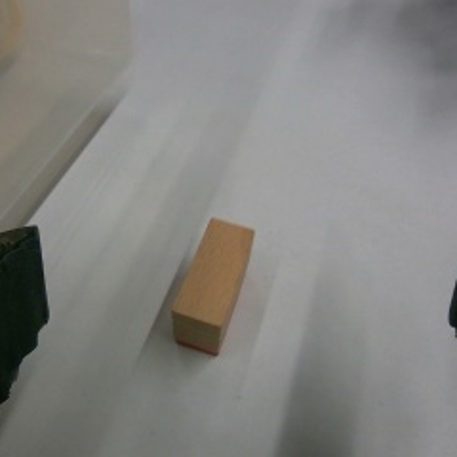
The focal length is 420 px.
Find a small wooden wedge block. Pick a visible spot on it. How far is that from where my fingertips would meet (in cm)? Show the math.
Where the fingertips would meet: at (244, 256), depth ~ 11.4 cm
Small wooden wedge block: at (202, 309), depth ~ 11.6 cm
Forward = object depth - fingertip depth = 11.6 - 11.4 = 0.2 cm
Right of the fingertips ~ -1.2 cm
Down from the fingertips ~ 1.5 cm
Straight-line distance = sqrt(forward**2 + right**2 + down**2) = sqrt(0.2**2 + (-1.2)**2 + 1.5**2) = 1.9 cm
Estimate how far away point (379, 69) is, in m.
0.231
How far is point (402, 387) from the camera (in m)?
0.129
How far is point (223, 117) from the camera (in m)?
0.204
